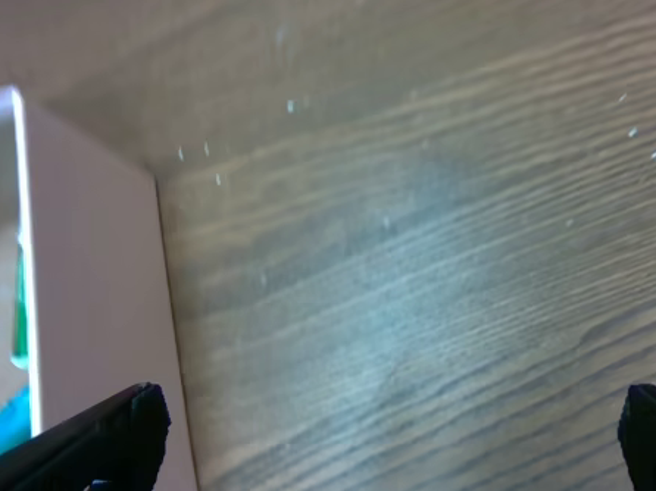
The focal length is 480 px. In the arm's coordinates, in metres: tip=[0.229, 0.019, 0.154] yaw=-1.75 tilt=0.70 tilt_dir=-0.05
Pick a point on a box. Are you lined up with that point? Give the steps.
Box: at (24, 181)
Spot straight below the gripper: (421, 383)
Error right in the picture ~ -0.155 m
Error up in the picture ~ 0.079 m
Picture right, in the arm's axes = (cos(yaw), sin(yaw)) = (cos(-1.75), sin(-1.75)) = (-0.178, -0.984)
Picture up, in the arm's axes = (-sin(yaw), cos(yaw)) = (0.984, -0.178)
Move = error right * picture right + error up * picture up = -0.155 * (-0.178, -0.984) + 0.079 * (0.984, -0.178) = (0.105, 0.138) m
Goal = tip + move = (0.229, 0.019) + (0.105, 0.138) = (0.334, 0.157) m
Length of the move = sqrt(0.105**2 + 0.138**2) = 0.173 m
Lined up (within 0.02 m)? 0.173 >= 0.02, so no
